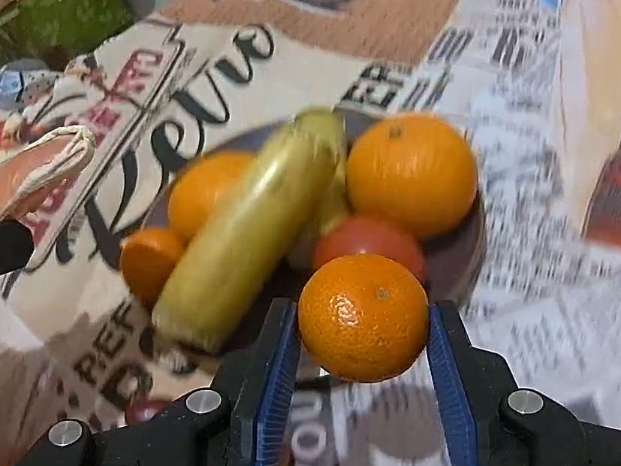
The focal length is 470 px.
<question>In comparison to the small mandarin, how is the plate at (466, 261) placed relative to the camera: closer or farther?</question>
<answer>Farther</answer>
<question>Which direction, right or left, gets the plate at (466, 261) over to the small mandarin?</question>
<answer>Left</answer>
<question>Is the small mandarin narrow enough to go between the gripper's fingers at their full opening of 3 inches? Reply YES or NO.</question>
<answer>YES</answer>
